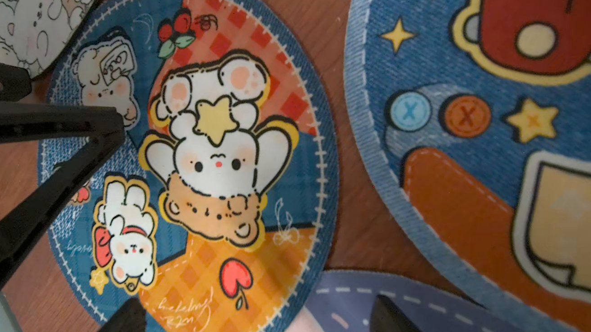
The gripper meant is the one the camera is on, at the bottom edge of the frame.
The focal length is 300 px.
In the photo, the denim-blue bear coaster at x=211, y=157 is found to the left of the gripper.
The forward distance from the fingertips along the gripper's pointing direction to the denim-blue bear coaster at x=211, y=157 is 2.2 inches.
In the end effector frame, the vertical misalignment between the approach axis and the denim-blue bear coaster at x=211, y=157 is 0.9 inches up.
